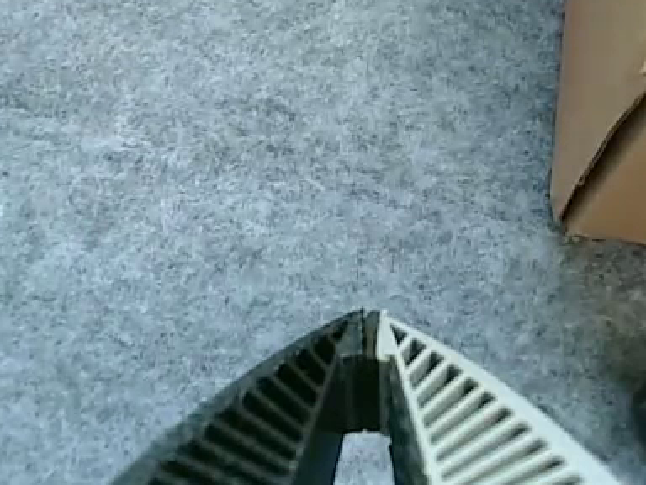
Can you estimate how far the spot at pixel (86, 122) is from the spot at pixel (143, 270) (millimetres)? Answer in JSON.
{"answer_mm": 42}
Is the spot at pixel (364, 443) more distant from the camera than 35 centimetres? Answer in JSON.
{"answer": false}
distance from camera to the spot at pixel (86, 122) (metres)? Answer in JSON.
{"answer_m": 0.189}
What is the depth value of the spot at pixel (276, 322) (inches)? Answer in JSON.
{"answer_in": 6.6}
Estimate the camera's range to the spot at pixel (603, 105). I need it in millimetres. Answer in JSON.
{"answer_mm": 139}
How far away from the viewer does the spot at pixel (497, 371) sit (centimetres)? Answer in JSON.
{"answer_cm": 16.2}
